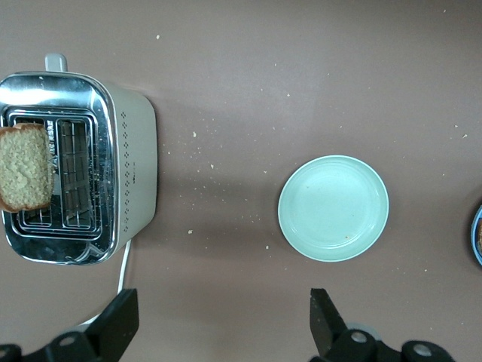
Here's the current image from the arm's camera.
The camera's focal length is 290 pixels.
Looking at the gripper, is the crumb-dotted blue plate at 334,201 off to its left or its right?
right
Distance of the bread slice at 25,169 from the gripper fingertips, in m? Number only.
0.326
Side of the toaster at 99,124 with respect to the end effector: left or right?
left
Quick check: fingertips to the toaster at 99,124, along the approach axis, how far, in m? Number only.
0.198
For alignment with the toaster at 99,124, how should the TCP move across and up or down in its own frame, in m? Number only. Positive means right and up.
[-0.164, 0.117]
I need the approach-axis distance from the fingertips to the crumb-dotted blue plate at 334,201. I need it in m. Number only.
0.378
